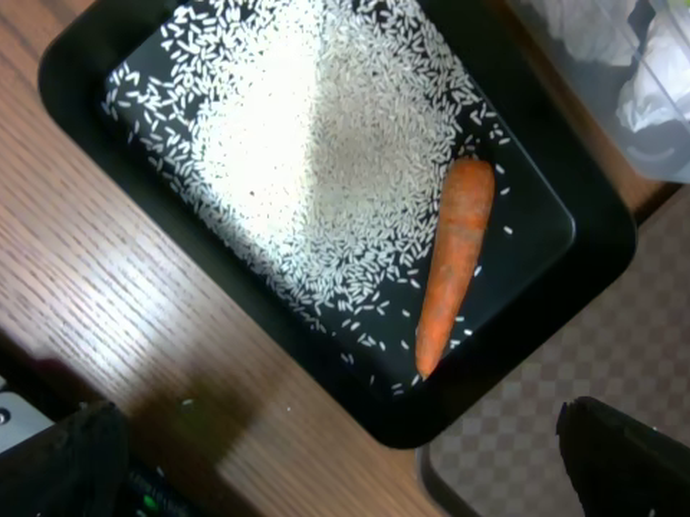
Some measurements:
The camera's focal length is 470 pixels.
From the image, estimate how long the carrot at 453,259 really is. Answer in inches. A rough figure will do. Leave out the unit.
5
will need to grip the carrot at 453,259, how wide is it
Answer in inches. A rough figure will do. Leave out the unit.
1
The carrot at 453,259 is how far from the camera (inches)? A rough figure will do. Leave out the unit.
10
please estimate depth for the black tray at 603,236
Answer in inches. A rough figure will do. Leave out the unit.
11
